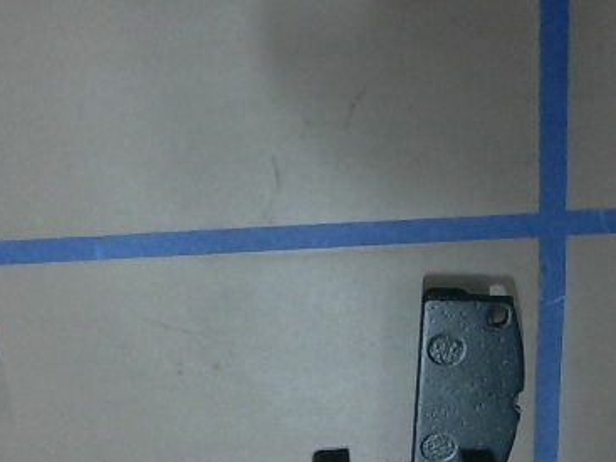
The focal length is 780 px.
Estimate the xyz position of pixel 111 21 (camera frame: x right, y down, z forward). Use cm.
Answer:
(-6.6, -7.1, 26.5)

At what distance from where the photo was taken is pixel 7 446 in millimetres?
333

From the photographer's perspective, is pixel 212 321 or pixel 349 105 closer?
pixel 349 105

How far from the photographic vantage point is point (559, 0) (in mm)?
256

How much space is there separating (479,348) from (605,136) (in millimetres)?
91

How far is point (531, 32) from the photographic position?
0.26m

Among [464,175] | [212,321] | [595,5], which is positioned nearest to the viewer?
[595,5]

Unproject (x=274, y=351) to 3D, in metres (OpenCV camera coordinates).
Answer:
(-0.013, 0.048, 0.311)

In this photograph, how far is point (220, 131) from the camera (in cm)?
27.8

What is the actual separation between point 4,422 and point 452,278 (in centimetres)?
19.3

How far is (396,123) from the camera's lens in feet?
0.90

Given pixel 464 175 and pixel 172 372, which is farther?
pixel 172 372

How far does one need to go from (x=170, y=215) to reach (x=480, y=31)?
129 mm

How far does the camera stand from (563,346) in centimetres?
30.4

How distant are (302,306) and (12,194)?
11.5 cm

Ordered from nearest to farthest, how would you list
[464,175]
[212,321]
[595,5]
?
[595,5], [464,175], [212,321]

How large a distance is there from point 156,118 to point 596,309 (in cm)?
18.1

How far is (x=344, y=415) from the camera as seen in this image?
0.32 metres

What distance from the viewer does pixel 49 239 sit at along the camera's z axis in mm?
296

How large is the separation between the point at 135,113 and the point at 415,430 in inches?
6.43

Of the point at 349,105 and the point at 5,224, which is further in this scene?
the point at 5,224

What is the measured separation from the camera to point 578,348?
0.999 ft

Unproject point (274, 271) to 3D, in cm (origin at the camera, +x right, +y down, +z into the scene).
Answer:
(-1.3, 1.5, 29.8)
